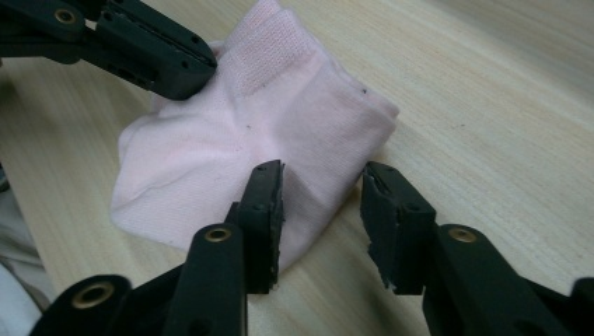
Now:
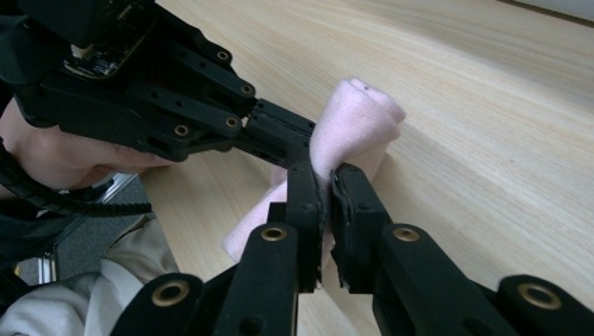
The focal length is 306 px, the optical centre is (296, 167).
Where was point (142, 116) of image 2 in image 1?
out of view
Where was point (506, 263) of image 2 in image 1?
hidden
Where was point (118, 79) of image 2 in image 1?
moved
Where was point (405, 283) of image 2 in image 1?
on the gripper
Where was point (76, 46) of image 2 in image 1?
out of view
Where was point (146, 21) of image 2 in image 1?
out of view
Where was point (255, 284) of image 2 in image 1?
on the gripper
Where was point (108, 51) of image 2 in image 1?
moved
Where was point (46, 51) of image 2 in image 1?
out of view
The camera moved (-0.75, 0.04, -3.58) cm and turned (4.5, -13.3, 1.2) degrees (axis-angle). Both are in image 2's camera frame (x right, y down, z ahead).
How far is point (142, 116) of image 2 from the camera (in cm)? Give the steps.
Match in image 1: out of view, so can't triangulate
Depth ≈ 12.6 cm
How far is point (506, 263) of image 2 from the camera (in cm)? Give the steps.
Match in image 1: hidden, so can't triangulate
Depth ≈ 12.8 cm
